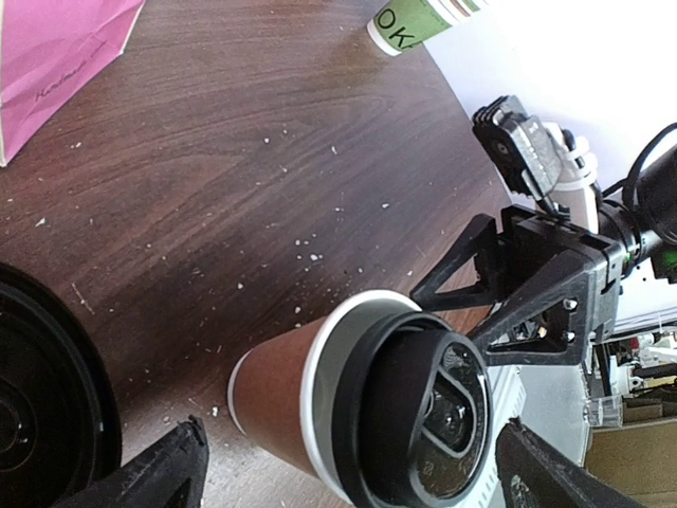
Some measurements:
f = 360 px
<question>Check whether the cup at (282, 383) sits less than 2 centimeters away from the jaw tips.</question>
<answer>No.</answer>
